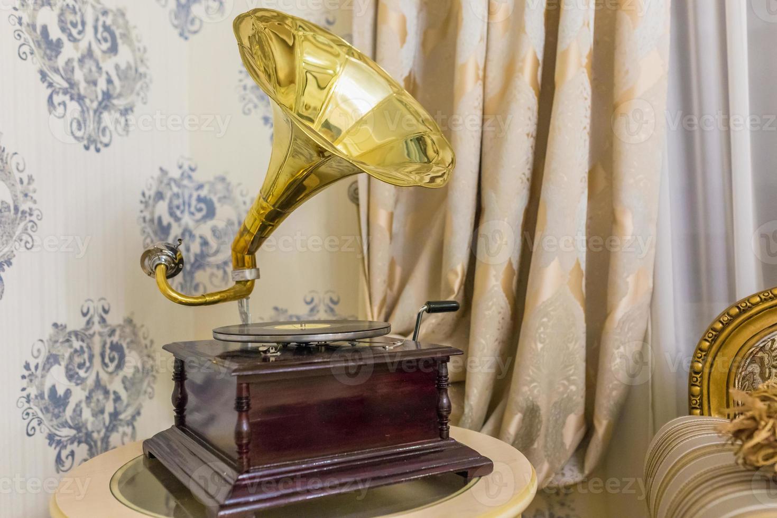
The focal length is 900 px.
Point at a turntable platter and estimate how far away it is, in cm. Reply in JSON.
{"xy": [303, 331], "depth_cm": 129.7}
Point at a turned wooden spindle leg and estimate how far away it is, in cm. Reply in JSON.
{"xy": [242, 425], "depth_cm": 119.2}
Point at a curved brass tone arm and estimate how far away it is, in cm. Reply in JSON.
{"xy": [201, 299], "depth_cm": 147.7}
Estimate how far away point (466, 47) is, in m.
1.681
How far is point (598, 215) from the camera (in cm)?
169.0
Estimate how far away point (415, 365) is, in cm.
130.8
